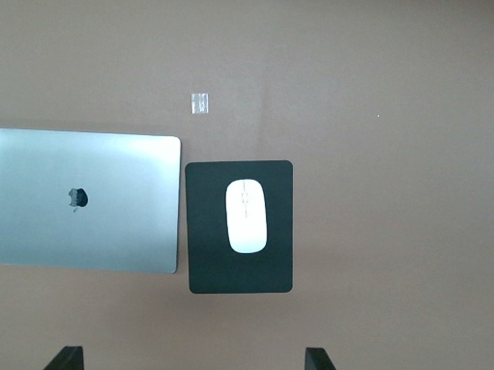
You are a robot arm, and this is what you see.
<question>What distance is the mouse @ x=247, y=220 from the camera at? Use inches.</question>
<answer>Estimated at 22.7 in.</answer>
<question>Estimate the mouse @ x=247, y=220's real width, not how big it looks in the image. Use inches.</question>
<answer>It's about 2.3 in across.</answer>
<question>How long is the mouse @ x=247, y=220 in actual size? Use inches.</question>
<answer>I'd guess 4.5 in.</answer>
